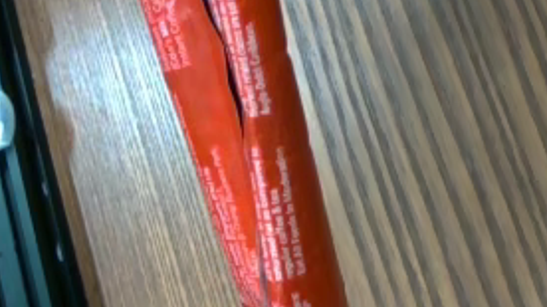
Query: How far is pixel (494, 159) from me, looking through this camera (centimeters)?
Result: roughly 20.6 cm
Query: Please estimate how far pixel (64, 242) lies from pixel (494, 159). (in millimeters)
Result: roughly 187 mm
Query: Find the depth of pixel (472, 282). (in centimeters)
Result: roughly 21.0 cm
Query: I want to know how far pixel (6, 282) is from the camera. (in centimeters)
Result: roughly 28.6 cm
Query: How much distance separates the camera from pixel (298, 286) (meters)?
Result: roughly 0.081 m
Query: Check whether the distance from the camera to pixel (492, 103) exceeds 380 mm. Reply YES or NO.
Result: NO
